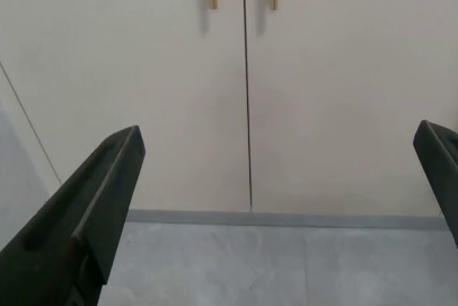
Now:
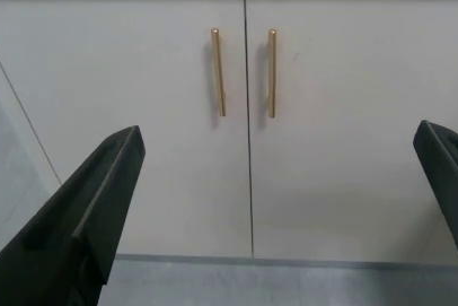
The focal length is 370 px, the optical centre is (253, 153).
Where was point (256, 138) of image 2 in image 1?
[255, 46]
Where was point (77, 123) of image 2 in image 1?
[41, 28]
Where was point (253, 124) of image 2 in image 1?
[250, 26]
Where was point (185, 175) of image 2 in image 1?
[171, 100]
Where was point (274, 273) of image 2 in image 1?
[276, 233]
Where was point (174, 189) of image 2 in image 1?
[159, 119]
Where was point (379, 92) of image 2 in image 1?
out of view
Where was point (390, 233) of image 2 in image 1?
[410, 177]
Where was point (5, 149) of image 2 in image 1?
out of view
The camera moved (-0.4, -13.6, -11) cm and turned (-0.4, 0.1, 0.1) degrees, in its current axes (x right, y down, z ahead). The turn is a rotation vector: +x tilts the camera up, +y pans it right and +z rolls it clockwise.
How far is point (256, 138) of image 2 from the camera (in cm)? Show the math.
In image 1: (255, 46)
Lens distortion: small
With the camera's turn undone = (255, 46) rotated by (0.4, -0.1, -0.1) degrees = (254, 43)
Parallax in y = 43 - 138 = -95 px
Pixels from centre = 43 - 153 = -110 px
Depth = (focal length * move down - pixels from centre * move ahead) / parallax = (370 * (-13.6) - (-110) * (-11)) / (-95) = (-5032 - 1210) / (-95) = -6242 / (-95) = 65.7 cm
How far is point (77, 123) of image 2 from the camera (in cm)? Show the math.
In image 1: (41, 28)
Lens distortion: small
With the camera's turn undone = (41, 28) rotated by (0.4, -0.1, -0.1) degrees = (39, 25)
Parallax in y = 25 - 123 = -98 px
Pixels from centre = 25 - 153 = -128 px
Depth = (focal length * move down - pixels from centre * move ahead) / parallax = (370 * (-13.6) - (-128) * (-11)) / (-98) = (-5032 - 1408) / (-98) = -6440 / (-98) = 65.7 cm
